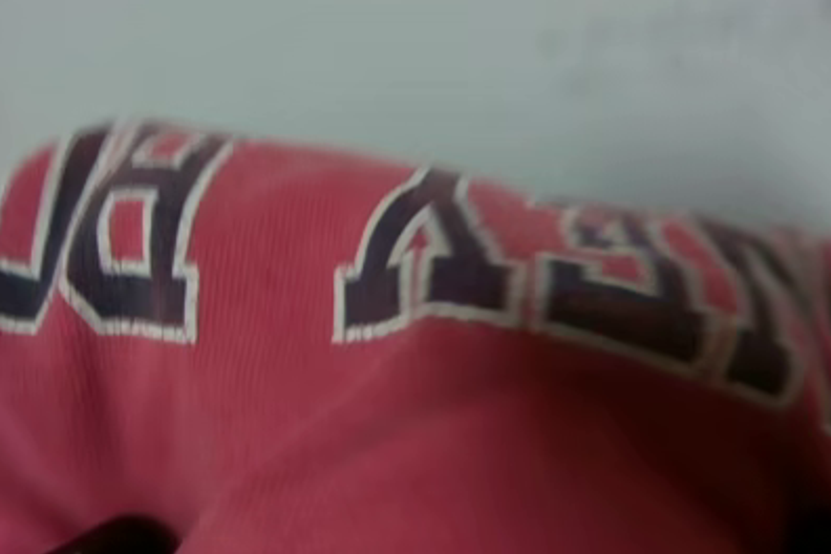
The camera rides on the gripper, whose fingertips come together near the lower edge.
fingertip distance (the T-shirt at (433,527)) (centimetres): 2.8
